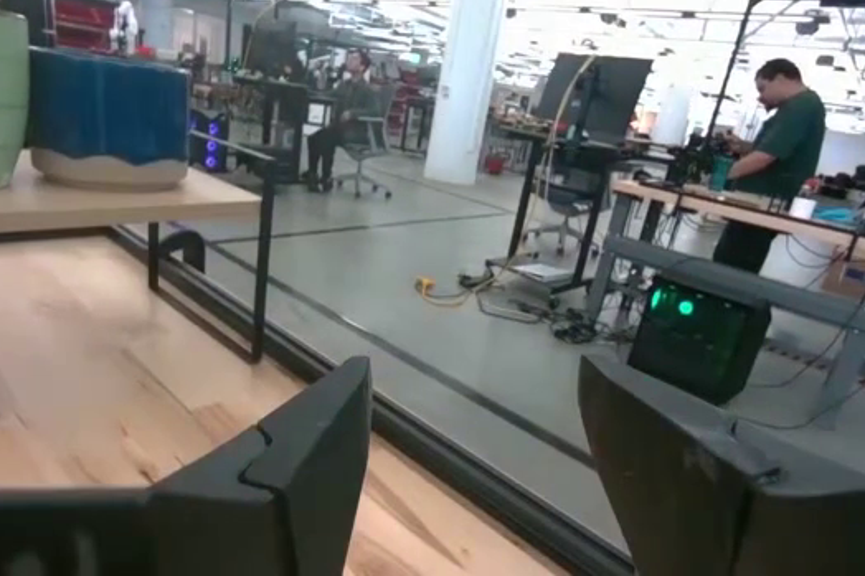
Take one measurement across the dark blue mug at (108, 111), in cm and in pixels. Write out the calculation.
Real size ≈ 8.5 cm
Opposite edges: (106, 187), (110, 56)
Apparent size = √((110 - 106)² + (187 - 56)²) = 131 px
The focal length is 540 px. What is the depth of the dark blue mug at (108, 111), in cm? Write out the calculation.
Depth = focal length · real size / apparent size = 540 · 8.5 / 131 = 35.0 cm
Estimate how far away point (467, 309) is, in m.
3.03
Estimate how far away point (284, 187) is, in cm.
497.4
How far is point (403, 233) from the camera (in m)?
4.24
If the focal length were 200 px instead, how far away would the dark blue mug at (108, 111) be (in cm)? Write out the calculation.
Depth = focal length · real size / apparent size = 200 · 8.5 / 131 = 13.0 cm
